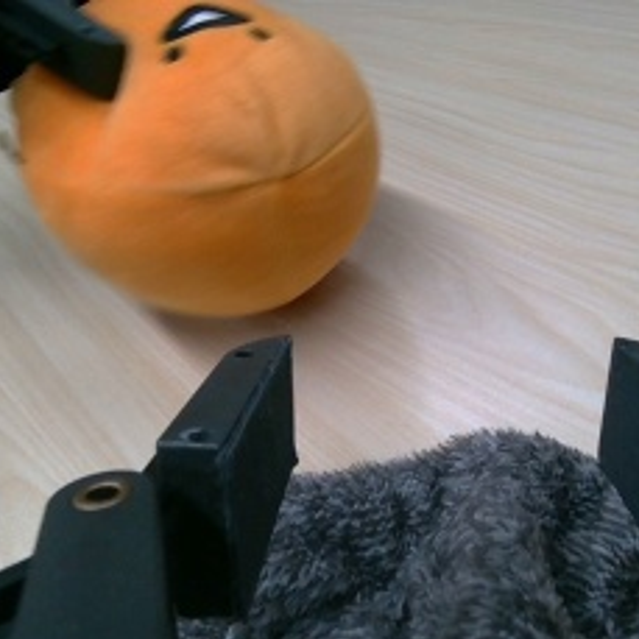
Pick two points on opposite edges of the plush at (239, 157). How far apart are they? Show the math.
Real size ≈ 12.2 cm
Edges: (23, 157), (378, 157)
Size in pixels = 378 − 23 = 355 px
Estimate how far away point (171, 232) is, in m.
0.195
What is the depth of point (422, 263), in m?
0.271
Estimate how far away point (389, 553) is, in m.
0.142
